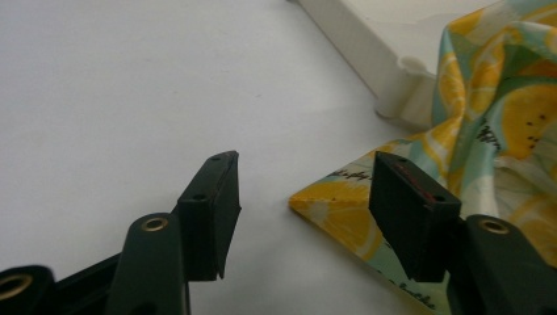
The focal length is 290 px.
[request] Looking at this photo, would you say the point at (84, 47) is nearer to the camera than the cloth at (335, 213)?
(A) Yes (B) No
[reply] B
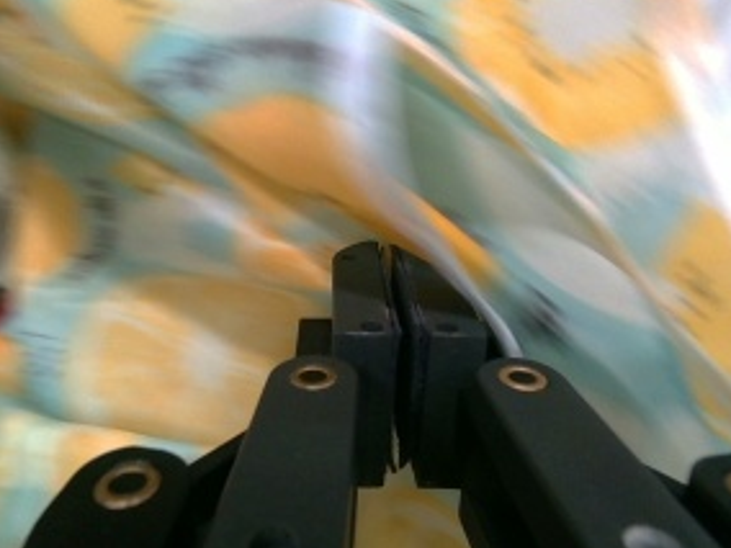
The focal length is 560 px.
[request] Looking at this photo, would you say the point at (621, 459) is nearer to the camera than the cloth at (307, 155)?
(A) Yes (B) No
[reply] A
